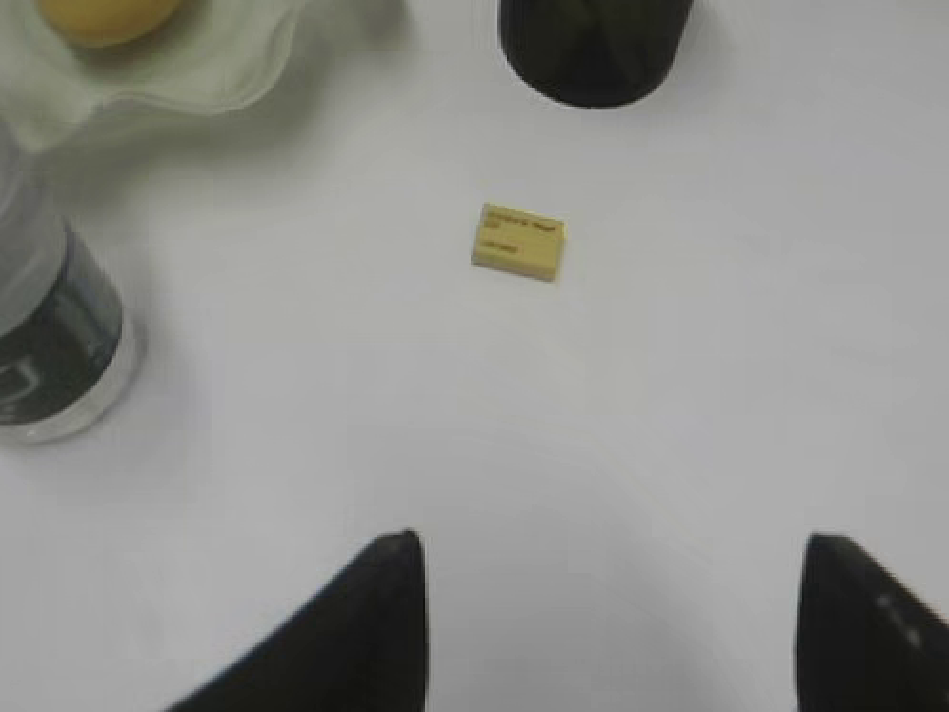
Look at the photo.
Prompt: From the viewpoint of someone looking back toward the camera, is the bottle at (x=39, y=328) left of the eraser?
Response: No.

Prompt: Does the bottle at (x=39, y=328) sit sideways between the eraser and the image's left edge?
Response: Yes.

